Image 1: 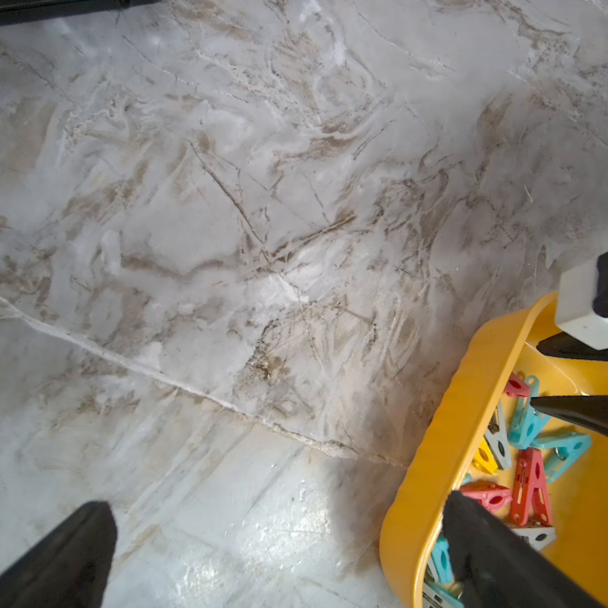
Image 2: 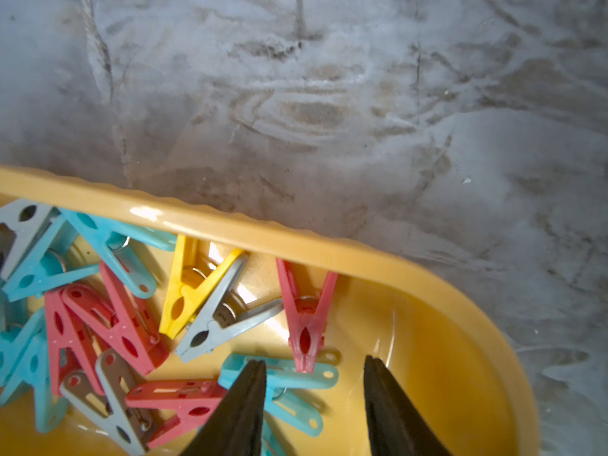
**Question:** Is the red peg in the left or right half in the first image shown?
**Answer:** right

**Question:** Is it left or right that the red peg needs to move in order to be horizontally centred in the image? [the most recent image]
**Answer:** right

